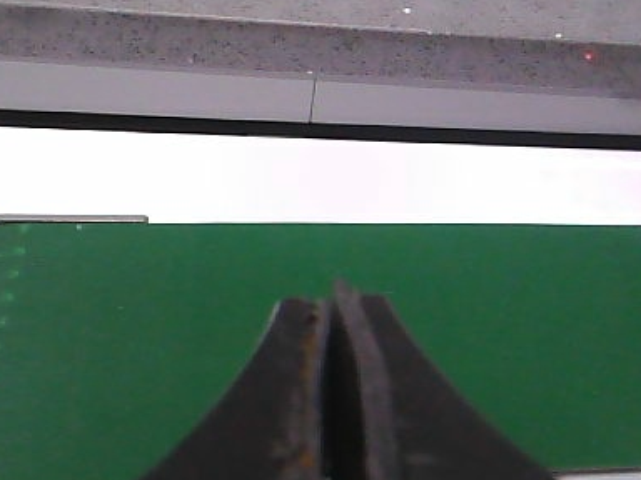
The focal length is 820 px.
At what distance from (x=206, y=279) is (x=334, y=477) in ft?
0.918

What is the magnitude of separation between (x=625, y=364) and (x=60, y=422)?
24.0cm

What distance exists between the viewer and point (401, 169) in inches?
23.32

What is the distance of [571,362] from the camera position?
371 mm

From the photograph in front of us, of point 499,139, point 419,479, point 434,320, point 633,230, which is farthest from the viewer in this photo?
point 499,139

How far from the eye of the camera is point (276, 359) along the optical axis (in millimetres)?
98

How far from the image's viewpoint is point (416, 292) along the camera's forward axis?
394mm

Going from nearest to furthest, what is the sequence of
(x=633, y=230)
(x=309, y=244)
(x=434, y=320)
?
(x=434, y=320), (x=309, y=244), (x=633, y=230)

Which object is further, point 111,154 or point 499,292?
point 111,154

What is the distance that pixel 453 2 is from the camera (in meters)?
0.598

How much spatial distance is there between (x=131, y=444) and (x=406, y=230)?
0.181 m

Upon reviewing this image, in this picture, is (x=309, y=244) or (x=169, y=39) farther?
(x=169, y=39)

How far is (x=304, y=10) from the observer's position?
0.561 metres

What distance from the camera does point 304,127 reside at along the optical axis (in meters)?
0.618

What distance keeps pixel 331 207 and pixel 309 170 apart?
42mm

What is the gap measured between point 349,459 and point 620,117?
1.938 feet

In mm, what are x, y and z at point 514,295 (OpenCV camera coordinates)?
(94, 27, 399)

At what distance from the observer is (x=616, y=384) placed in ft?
1.191

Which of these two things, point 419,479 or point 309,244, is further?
point 309,244

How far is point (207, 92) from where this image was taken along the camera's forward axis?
1.931ft

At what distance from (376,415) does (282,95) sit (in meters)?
0.527

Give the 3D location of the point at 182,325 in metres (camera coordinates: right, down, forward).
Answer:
(-0.060, 0.037, 0.364)

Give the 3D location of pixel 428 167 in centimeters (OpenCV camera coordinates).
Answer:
(7.9, -5.3, 59.7)
